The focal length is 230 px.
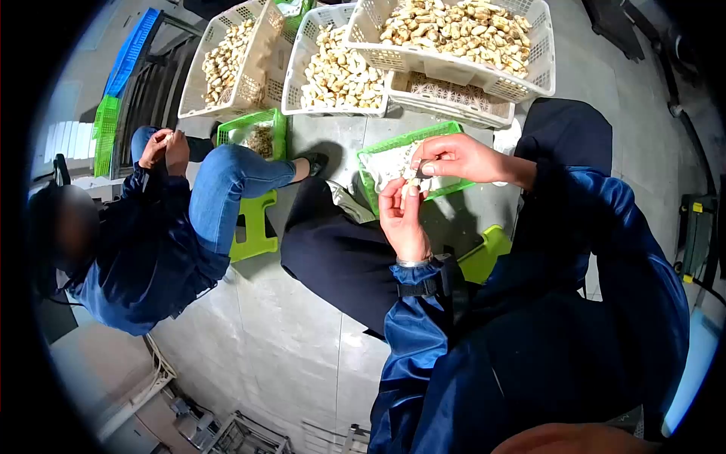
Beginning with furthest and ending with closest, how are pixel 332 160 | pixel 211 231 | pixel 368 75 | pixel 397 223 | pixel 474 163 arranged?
pixel 332 160, pixel 368 75, pixel 211 231, pixel 397 223, pixel 474 163

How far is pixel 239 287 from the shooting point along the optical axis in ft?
3.239

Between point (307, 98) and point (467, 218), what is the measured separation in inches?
27.97

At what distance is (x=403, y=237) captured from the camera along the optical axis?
33.8 cm

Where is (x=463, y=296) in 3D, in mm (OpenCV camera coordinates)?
(154, 129, 398)

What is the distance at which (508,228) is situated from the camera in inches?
29.41

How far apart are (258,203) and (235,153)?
1.438ft

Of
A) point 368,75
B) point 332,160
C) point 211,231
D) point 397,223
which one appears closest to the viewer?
point 397,223

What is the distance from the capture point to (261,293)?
974mm

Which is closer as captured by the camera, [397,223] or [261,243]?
[397,223]

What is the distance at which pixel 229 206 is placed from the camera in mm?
435

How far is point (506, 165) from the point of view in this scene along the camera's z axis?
0.881ft

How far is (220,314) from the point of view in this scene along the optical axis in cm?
103.2

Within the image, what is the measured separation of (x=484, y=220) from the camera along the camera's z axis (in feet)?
2.516

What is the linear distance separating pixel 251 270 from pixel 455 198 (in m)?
0.939

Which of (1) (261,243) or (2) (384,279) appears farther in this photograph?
(1) (261,243)

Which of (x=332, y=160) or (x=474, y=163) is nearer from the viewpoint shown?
(x=474, y=163)

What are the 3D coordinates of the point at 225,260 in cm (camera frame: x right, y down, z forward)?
(-46.1, 10.0, 57.5)

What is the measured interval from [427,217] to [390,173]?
20.0 cm

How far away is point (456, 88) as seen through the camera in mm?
644

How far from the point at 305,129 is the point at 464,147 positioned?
73.5 centimetres

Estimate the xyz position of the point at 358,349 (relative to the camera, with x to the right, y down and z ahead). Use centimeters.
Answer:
(-9.6, 53.8, 92.5)

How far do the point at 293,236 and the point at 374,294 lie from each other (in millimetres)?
158
